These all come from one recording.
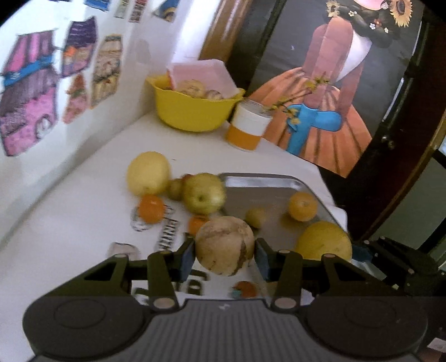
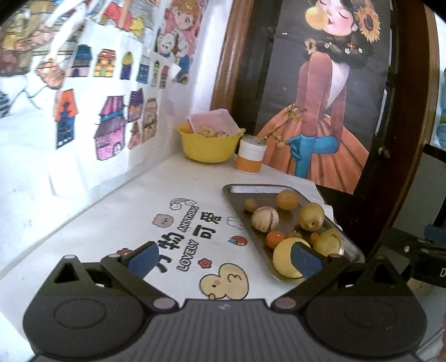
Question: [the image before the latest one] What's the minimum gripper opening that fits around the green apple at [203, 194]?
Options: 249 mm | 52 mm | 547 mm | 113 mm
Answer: 52 mm

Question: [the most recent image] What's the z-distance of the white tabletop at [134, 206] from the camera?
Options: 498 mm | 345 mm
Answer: 345 mm

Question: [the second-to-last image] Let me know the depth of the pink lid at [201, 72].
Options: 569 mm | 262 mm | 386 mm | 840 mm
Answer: 386 mm

